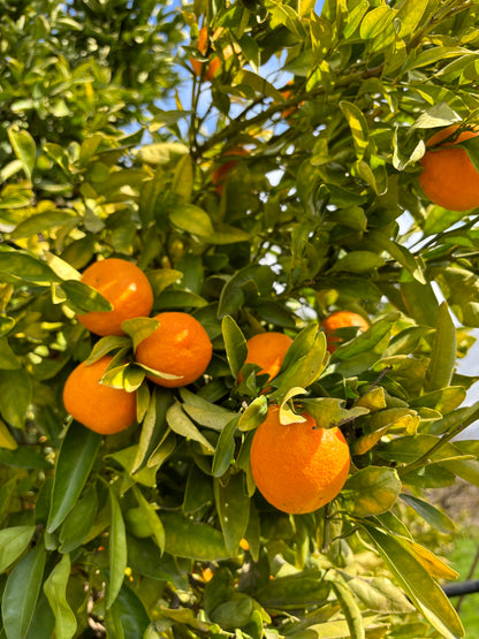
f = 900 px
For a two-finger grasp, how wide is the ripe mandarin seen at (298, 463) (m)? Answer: around 0.069 m
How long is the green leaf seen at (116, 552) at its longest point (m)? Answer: around 0.086 m
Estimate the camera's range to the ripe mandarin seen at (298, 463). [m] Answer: around 0.594 m
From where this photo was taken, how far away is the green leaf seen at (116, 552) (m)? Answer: around 0.650 m
